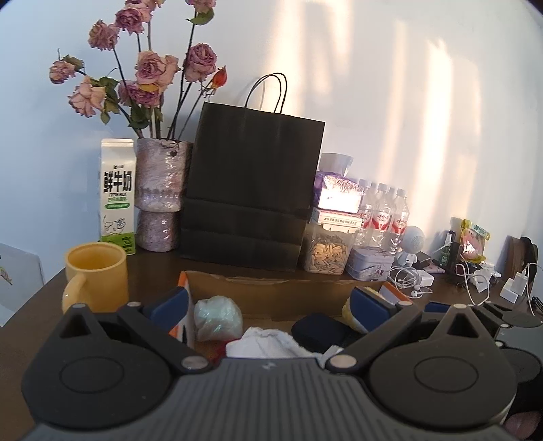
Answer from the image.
Does a push to the left in the image carry the yellow mug away from or toward the seed jar?
Answer:
Away from
Which of the image's two halves, left or right, should you print if you want the yellow mug in the print?
Answer:
Left
